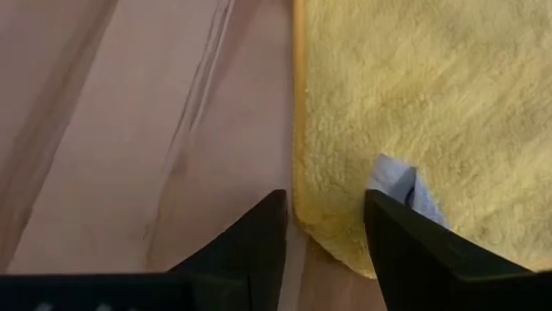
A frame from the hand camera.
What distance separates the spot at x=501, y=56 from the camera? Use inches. About 4.9 inches from the camera.
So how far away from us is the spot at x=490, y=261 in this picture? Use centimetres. Roughly 5.9 centimetres from the viewpoint.
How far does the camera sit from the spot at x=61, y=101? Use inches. The camera is 4.5 inches from the spot at x=61, y=101.
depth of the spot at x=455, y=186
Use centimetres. It's about 11.0 centimetres away.
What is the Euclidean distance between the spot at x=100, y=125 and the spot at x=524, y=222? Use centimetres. About 14.6 centimetres apart.
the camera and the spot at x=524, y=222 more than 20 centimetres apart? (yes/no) no
